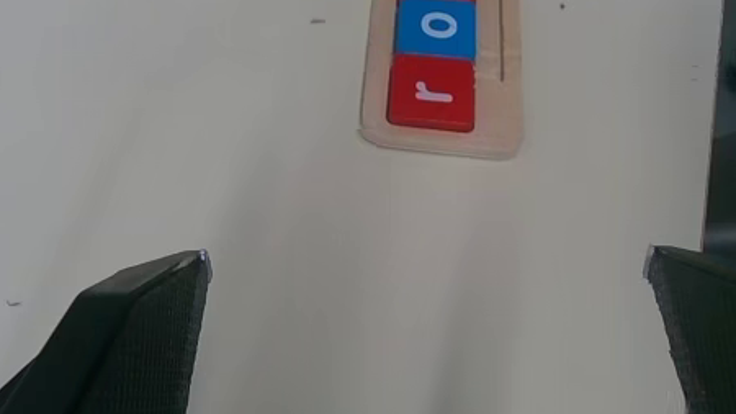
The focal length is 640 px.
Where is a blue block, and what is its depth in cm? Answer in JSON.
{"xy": [435, 27], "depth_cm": 24.5}
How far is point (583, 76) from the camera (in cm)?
25.3
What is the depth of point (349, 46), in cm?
24.9
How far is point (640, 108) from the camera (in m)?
0.248
